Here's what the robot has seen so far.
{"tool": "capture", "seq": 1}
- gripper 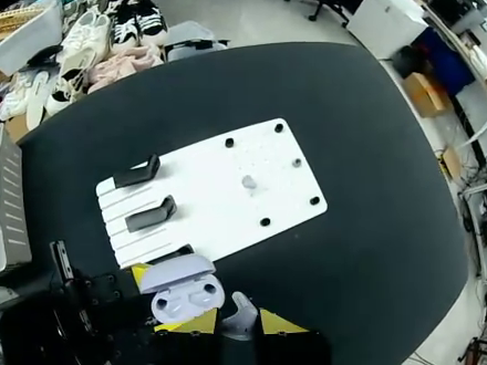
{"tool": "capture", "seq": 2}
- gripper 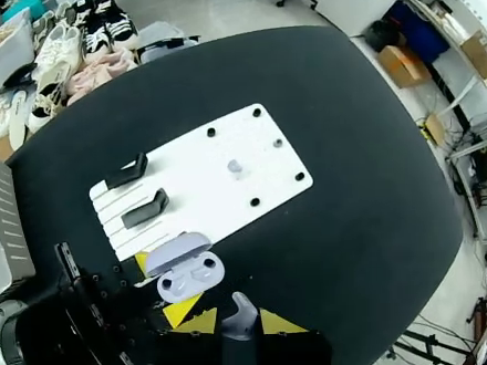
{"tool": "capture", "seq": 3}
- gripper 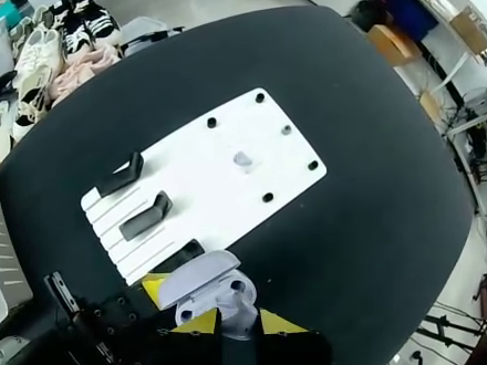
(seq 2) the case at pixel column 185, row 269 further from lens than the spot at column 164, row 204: No
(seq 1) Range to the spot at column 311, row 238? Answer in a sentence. In camera coordinates, the spot at column 311, row 238 has a depth of 31.6 cm.
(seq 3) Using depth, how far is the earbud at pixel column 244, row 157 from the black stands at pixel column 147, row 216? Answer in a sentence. The direct distance between the earbud at pixel column 244, row 157 and the black stands at pixel column 147, row 216 works out to 12.5 cm.
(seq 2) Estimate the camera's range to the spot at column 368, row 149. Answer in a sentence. The distance from the camera to the spot at column 368, row 149 is 39.6 cm.
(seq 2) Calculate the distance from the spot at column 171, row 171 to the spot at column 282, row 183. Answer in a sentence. The straight-line distance between the spot at column 171, row 171 and the spot at column 282, row 183 is 16.0 cm.
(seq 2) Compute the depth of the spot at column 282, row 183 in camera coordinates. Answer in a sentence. The picture puts the spot at column 282, row 183 at a depth of 33.6 cm.
